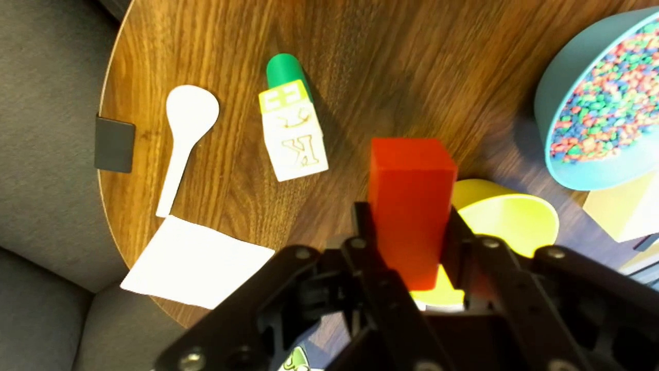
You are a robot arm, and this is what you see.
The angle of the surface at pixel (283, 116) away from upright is 1°.
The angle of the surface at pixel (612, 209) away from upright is 6°.
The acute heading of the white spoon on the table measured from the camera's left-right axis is 71°.
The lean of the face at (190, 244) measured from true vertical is 89°.
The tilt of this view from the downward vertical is 41°.
